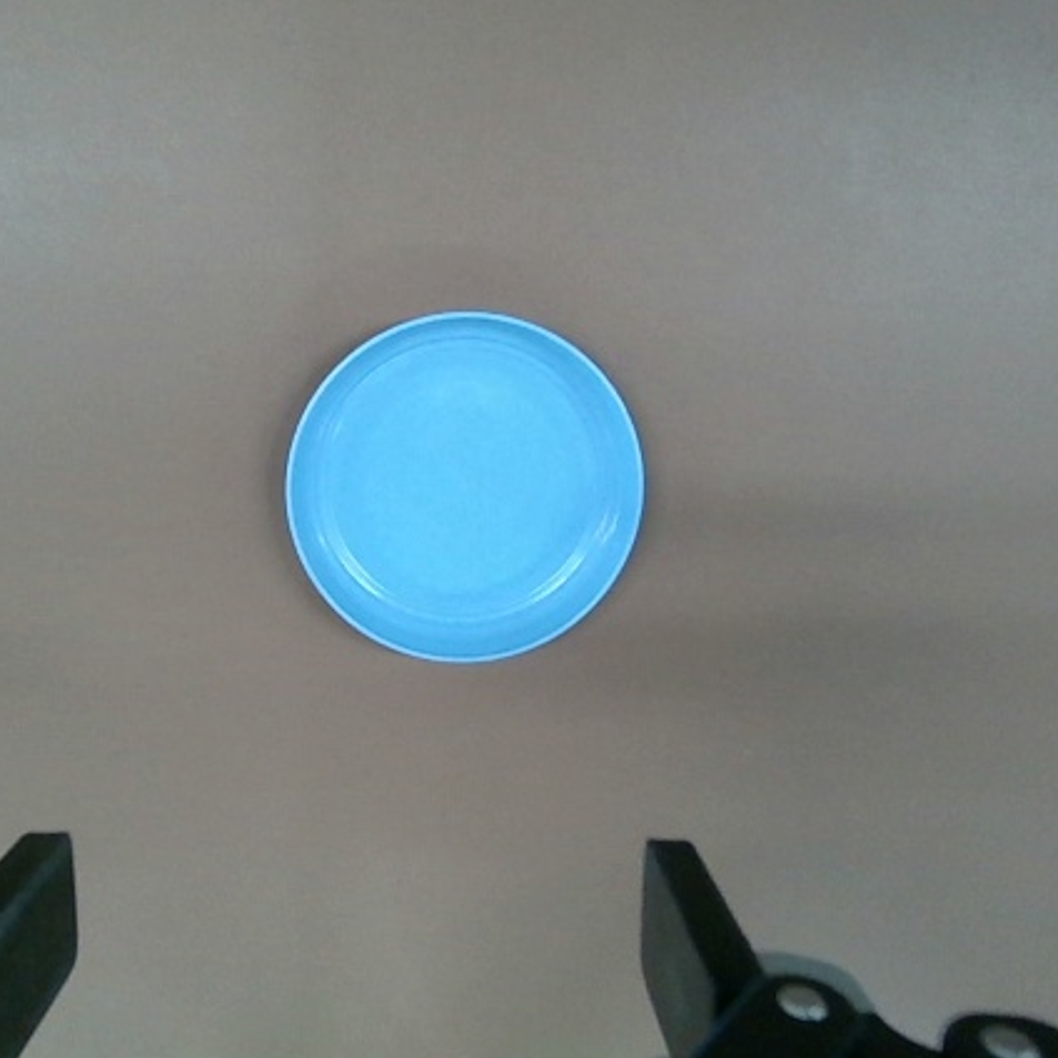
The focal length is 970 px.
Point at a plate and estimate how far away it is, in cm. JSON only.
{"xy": [467, 455], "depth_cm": 54.3}
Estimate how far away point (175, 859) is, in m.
0.598
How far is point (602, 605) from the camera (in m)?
0.570
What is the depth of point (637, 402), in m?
0.547
